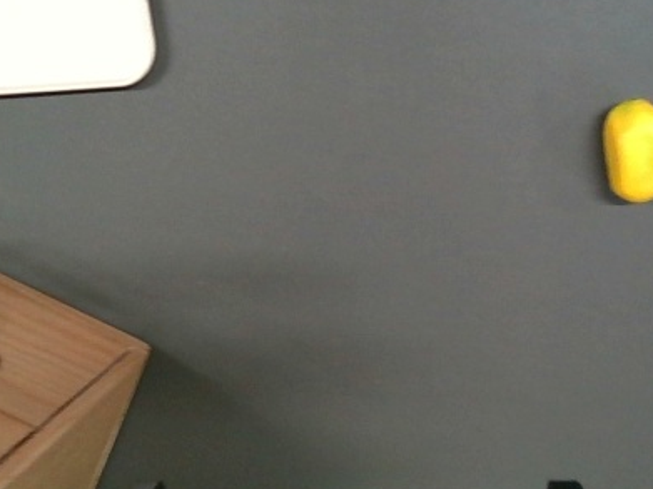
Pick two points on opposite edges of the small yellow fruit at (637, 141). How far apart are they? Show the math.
Actual span ≈ 7.9 cm
Edges: (637, 100), (637, 202)
Apparent span = 202 − 100 = 102 px
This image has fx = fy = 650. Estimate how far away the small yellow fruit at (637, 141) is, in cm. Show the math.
Depth = focal length × actual span / apparent span = 650 × 7.9 / 102 = 50.3 cm
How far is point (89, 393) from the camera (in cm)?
52.0
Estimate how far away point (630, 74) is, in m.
0.517
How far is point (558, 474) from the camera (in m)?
0.636
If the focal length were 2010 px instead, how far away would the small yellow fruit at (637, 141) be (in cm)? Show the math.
Depth = focal length × actual span / apparent span = 2010 × 7.9 / 102 = 155.7 cm
